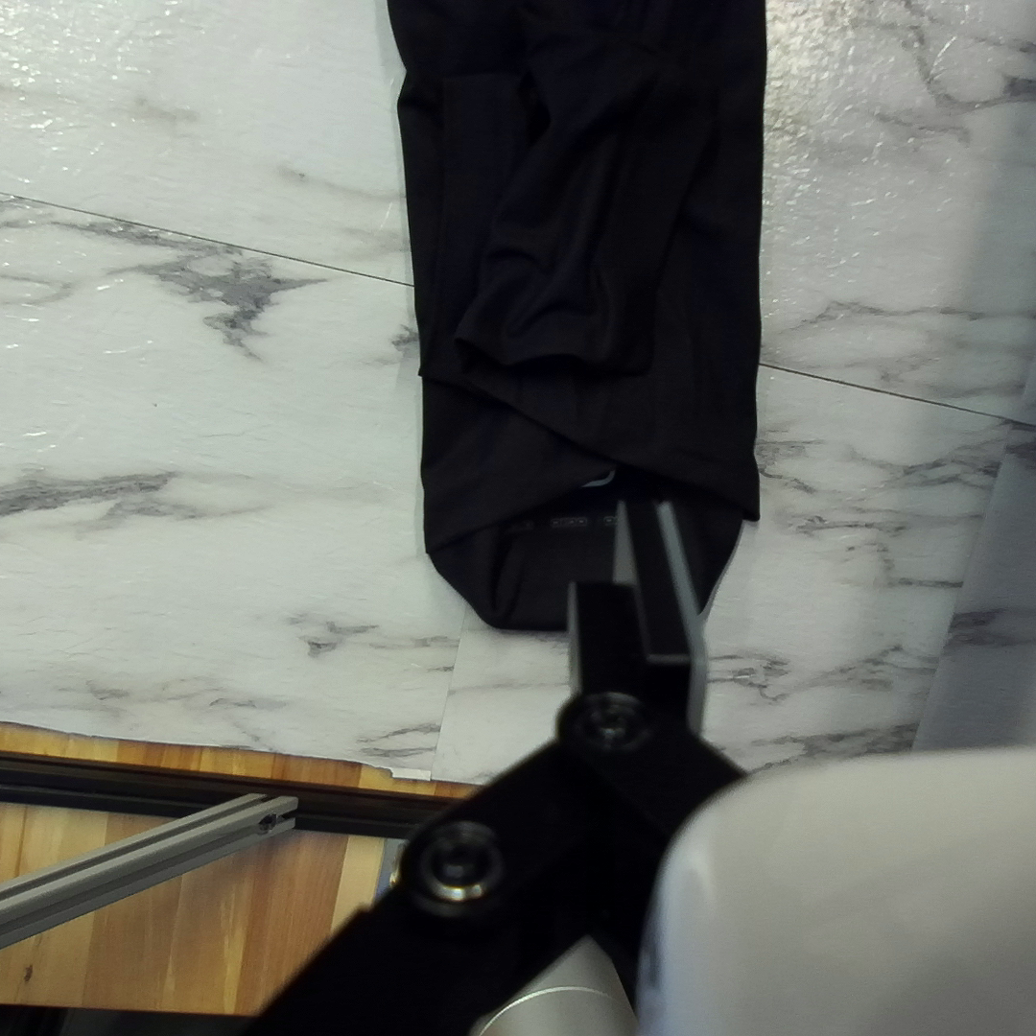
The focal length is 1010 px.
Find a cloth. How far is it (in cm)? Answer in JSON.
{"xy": [580, 102], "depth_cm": 48.1}
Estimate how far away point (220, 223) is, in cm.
50.5
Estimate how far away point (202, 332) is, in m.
0.52
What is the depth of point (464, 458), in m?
0.54
